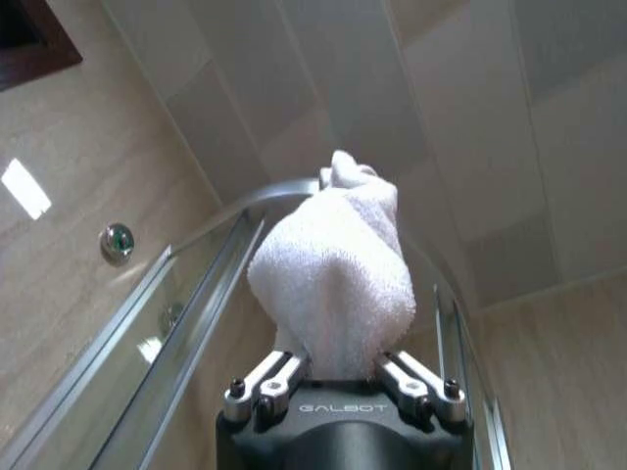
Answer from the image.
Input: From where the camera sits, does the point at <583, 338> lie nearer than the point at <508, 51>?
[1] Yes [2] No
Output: [2]
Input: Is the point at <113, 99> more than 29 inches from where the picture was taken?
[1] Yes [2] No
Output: [1]
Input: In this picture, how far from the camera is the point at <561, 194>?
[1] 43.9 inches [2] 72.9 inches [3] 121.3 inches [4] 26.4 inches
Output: [1]
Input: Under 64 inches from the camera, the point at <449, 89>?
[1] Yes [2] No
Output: [1]
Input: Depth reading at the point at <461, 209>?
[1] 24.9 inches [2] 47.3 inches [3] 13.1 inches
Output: [2]
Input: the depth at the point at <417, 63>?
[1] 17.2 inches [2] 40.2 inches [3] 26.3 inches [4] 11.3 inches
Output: [2]
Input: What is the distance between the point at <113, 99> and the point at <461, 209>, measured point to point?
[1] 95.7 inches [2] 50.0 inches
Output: [2]
